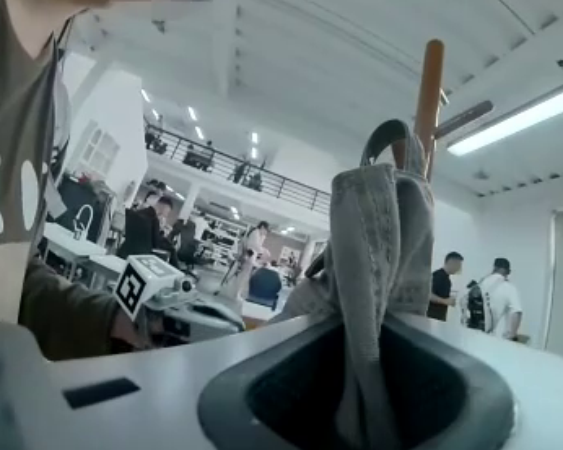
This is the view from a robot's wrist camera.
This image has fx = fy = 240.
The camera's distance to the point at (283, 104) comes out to 2.6 m.
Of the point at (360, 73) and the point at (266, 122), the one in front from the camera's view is the point at (360, 73).
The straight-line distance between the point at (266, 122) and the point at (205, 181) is 5.3 m.
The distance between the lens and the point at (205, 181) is 7.5 m.
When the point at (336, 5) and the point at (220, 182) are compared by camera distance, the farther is the point at (220, 182).
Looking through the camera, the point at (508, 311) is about 1.6 m away.
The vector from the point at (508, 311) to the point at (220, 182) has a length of 7.4 m.
